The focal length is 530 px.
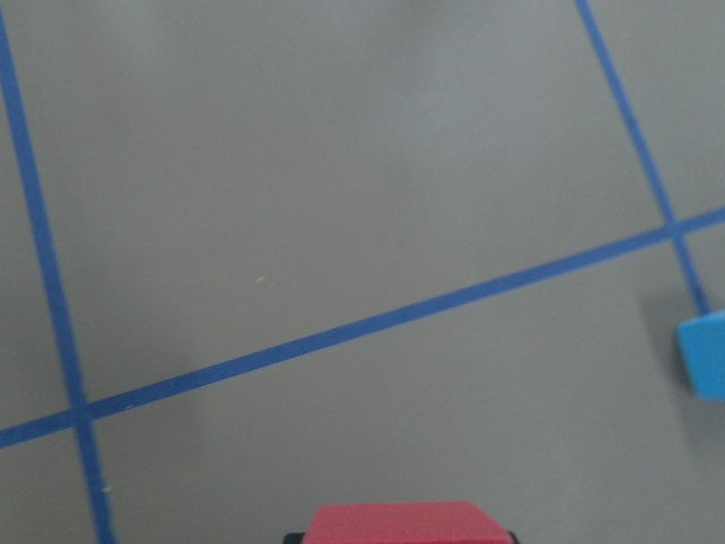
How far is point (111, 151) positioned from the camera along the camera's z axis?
0.328 meters

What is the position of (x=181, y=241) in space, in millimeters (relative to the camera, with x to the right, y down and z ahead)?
(-111, -20, 325)

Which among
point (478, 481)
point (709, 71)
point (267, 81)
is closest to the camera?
point (478, 481)

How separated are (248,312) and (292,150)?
0.109 meters

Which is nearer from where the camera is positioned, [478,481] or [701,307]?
[478,481]

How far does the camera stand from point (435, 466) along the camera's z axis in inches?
12.76

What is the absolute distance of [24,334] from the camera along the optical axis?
304 mm

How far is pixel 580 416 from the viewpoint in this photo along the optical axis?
0.342m

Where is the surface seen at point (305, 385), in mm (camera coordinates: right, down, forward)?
(-35, 68, 321)

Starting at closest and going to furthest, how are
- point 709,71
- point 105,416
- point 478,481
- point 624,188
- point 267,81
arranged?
point 105,416 < point 478,481 < point 267,81 < point 624,188 < point 709,71

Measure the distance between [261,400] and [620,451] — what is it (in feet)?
0.765

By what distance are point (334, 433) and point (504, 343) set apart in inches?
4.84

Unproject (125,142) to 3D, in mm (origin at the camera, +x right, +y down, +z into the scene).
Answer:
(-149, -83, 330)

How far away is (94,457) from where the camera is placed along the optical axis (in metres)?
0.298

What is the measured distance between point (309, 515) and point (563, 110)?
1.045 feet

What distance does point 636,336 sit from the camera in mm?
355

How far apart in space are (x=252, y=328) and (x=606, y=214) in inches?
9.97

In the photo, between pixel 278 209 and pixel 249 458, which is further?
pixel 278 209

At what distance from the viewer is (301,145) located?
34.5cm

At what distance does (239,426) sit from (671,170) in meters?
0.346

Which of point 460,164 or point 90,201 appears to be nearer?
point 90,201

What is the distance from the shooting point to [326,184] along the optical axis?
13.50 inches

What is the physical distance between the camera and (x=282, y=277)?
0.330 meters
